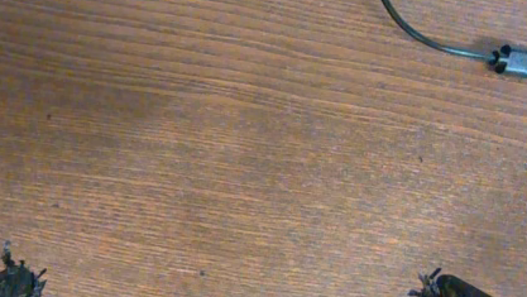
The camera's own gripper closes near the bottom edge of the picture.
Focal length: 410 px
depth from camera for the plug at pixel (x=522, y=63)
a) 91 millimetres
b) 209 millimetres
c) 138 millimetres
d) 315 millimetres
b)
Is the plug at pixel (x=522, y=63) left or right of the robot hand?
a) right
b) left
a)
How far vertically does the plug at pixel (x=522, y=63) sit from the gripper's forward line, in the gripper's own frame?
19 millimetres up
